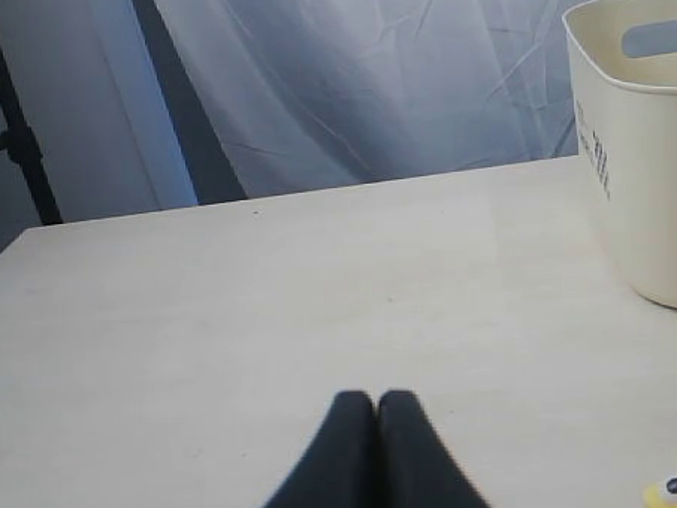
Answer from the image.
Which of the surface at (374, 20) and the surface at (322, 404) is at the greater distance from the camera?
surface at (374, 20)
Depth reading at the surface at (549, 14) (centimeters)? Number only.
76
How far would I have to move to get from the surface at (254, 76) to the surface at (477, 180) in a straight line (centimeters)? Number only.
38
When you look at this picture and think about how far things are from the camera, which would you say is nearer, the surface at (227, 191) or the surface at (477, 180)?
surface at (477, 180)
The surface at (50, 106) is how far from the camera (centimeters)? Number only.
110
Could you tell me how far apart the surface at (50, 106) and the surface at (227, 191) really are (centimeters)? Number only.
28
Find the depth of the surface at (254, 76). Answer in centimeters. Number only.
93
